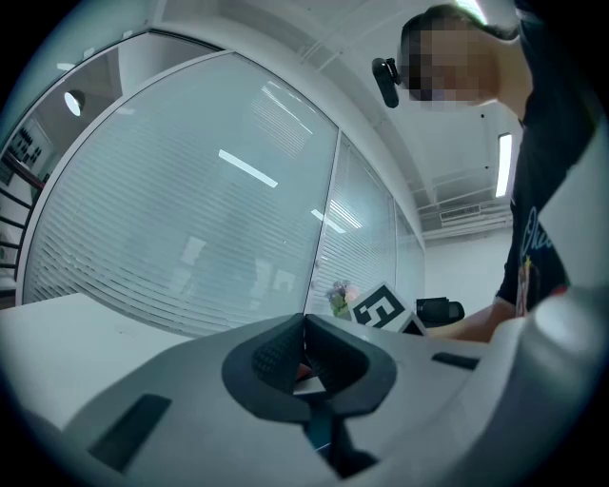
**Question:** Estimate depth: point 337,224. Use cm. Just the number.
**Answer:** 82.7

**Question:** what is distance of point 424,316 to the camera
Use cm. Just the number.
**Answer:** 98.4

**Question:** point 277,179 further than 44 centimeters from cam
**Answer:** Yep

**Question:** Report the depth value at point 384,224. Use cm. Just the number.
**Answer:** 134.0

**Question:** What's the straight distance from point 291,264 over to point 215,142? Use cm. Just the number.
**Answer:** 60.9

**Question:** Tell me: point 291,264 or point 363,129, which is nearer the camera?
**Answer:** point 291,264

